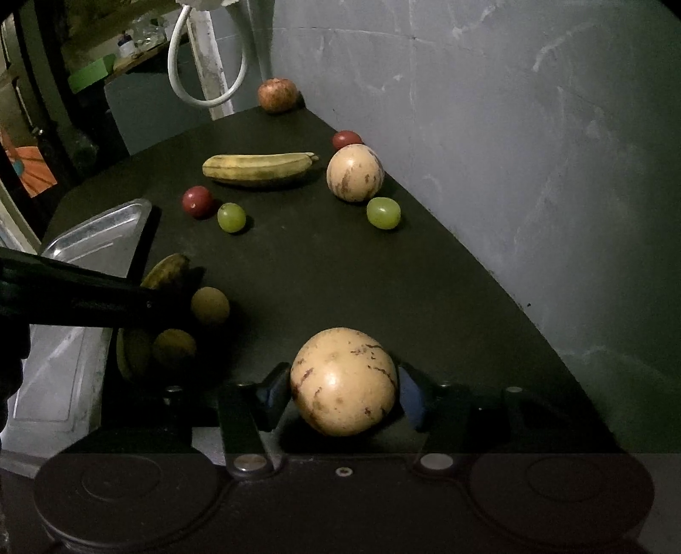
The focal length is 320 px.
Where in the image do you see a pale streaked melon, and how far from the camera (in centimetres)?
(344, 381), 13 centimetres
